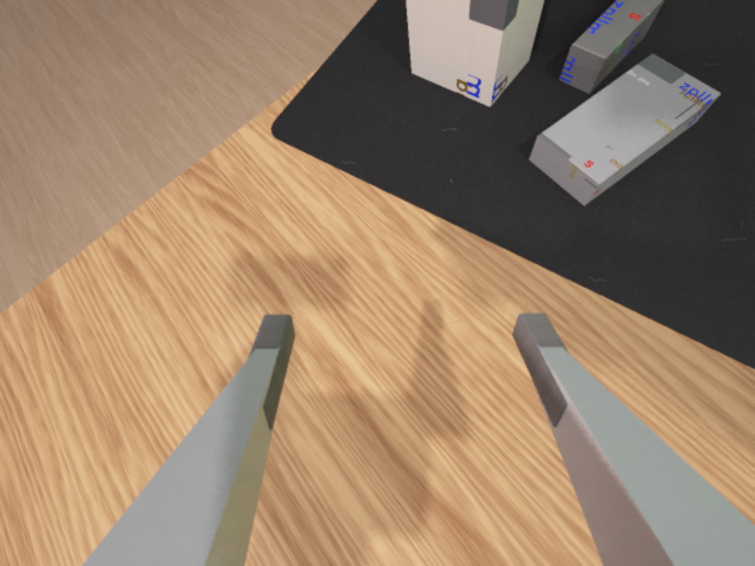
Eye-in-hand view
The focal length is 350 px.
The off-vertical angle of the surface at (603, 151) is 90 degrees.
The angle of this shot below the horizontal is 68 degrees.
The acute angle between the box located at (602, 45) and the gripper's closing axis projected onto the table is 45 degrees.
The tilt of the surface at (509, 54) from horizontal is 90 degrees.
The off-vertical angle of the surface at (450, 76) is 0 degrees.
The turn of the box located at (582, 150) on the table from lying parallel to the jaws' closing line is 35 degrees.
